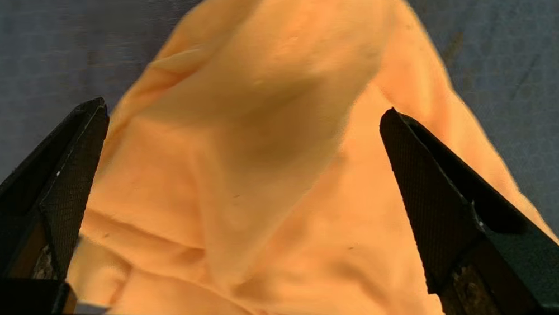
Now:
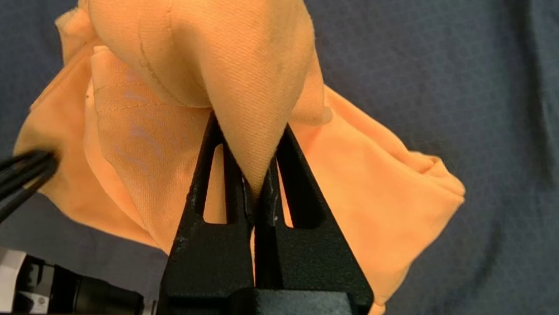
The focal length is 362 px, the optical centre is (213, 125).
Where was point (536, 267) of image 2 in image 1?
out of view
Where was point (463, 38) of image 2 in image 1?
out of view
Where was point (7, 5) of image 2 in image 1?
out of view
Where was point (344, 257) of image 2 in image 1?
on the gripper
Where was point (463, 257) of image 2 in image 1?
out of view
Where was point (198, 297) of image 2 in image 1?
on the gripper
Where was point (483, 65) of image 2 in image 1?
out of view
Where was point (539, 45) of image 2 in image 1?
out of view
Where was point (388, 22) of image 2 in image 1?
out of view
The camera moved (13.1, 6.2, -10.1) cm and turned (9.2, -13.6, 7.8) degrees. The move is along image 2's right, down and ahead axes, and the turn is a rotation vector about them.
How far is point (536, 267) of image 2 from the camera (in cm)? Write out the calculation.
Match in image 1: out of view, so can't triangulate
Depth by eye ≈ 22.6 cm
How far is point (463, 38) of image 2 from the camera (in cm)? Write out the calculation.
Match in image 1: out of view, so can't triangulate
Depth by eye ≈ 23.3 cm
